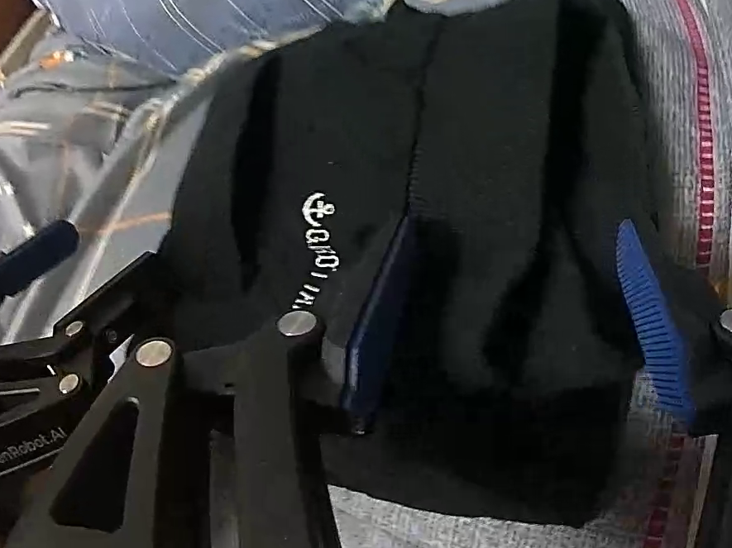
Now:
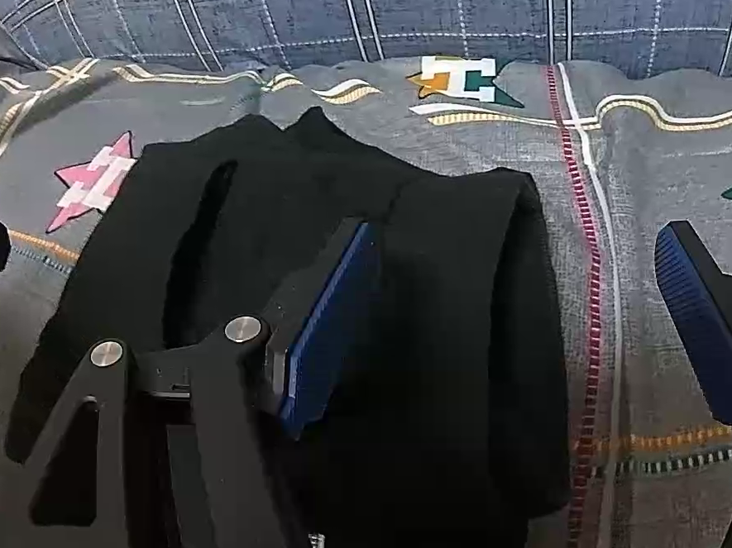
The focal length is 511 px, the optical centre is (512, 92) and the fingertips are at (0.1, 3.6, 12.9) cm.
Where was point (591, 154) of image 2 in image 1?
out of view
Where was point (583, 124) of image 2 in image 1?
out of view
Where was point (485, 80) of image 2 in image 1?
out of view
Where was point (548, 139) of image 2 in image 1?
out of view
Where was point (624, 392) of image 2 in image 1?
out of view
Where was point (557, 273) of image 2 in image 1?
[654, 85]
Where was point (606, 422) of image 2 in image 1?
[724, 257]
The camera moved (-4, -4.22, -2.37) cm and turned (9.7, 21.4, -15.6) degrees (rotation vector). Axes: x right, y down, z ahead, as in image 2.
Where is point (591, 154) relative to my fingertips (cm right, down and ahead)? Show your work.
Match in image 1: out of view, so can't triangulate
Depth by eye ≈ 27.7 cm
Right of the camera ≈ 4.4 cm
Down from the camera ≈ 3.5 cm
From the fingertips = (right, down, depth) − fingertips = (4.4, 3.5, 27.7) − (0.1, 3.6, 12.9) = (4.3, -0.1, 14.8) cm
Would closing now pinch that exact spot? no
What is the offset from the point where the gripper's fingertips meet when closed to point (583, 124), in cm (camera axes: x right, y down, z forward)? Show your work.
Match in image 1: out of view, so can't triangulate
Depth by eye ≈ 31.1 cm
Right of the camera = (x − centre x) × depth ÷ focal length = (583 − 512) × 31.1 ÷ 511 = 4.3 cm
Down from the camera = (y − centre y) × depth ÷ focal length = (124 − 92) × 31.1 ÷ 511 = 1.9 cm
From the fingertips = (right, down, depth) − fingertips = (4.3, 1.9, 31.1) − (0.1, 3.6, 12.9) = (4.2, -1.7, 18.2) cm
Would closing now pinch that exact spot? no
